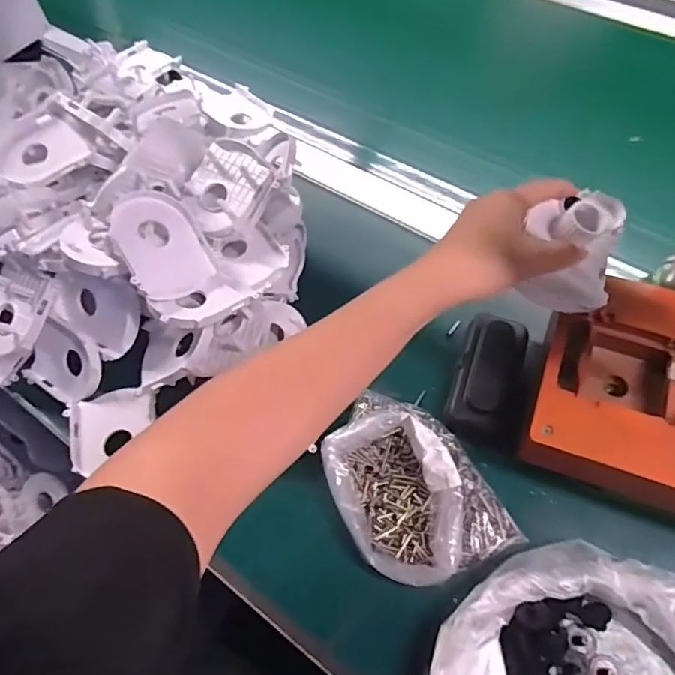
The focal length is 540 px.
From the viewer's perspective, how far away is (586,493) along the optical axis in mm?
398

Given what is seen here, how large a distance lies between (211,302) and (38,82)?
13.13 inches

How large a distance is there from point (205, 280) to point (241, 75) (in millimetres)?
850

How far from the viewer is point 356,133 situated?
1.201 metres

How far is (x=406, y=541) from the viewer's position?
15.13 inches

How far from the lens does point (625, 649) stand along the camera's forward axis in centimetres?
34.8

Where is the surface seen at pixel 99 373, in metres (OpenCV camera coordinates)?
(-0.196, 0.029, 0.443)

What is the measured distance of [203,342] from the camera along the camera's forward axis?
0.406 m

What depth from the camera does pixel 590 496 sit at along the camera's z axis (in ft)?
1.303

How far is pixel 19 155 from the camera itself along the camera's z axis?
0.475 m

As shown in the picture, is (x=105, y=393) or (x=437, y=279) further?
(x=105, y=393)

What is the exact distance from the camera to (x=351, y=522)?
38.3 centimetres

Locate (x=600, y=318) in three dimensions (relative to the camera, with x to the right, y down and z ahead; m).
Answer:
(0.194, -0.014, 0.396)

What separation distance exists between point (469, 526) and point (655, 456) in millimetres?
130

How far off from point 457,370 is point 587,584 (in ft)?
0.575

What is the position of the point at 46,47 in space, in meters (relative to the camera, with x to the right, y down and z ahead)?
(-0.376, -0.375, 0.694)

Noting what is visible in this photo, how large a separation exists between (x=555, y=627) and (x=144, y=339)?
373mm

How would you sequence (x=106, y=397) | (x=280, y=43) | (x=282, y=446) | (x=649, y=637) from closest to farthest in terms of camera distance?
1. (x=282, y=446)
2. (x=649, y=637)
3. (x=106, y=397)
4. (x=280, y=43)

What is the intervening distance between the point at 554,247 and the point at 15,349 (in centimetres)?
42.2

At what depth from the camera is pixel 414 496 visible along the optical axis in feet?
1.319

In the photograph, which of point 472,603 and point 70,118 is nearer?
point 472,603

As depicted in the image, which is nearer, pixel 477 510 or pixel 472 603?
pixel 472 603

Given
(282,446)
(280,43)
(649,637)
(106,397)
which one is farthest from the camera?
(280,43)
